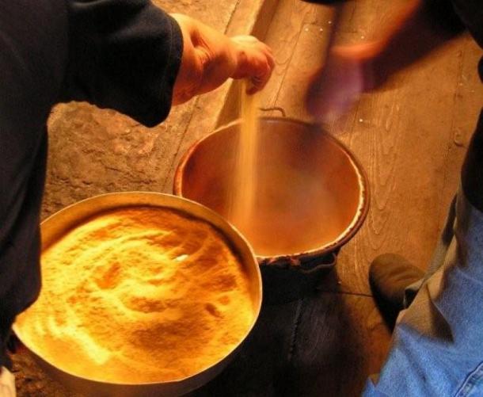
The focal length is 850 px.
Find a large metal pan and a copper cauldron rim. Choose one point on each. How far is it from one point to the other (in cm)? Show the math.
Large metal pan: at (163, 201), depth ≈ 144.5 cm
Copper cauldron rim: at (315, 250), depth ≈ 154.7 cm
Difference in the image plane ≈ 28.2 cm
Depth difference = 154.7 - 144.5 = 10.2 cm
Straight-line distance = sqrt(difference in the image plane^2 + depth difference^2) = sqrt(28.2^2 + 10.2^2) = 30.0 cm
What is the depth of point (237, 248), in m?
1.406
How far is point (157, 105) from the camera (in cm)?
120.8
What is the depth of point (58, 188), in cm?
182.3
